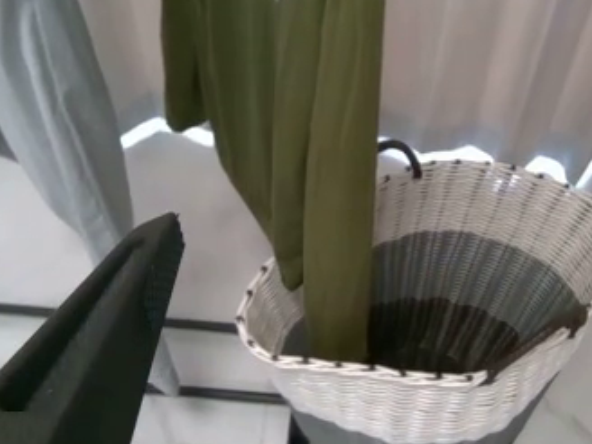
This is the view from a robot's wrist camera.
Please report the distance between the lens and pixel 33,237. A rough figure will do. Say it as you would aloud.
one thousand three hundred forty-five millimetres
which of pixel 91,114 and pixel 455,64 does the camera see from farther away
pixel 455,64
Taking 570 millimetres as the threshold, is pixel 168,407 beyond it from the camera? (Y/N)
Y
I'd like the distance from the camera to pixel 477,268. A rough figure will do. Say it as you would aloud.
nine hundred ninety-three millimetres
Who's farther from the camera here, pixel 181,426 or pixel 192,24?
pixel 181,426
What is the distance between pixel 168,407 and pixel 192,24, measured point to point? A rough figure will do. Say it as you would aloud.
six hundred fifty-one millimetres
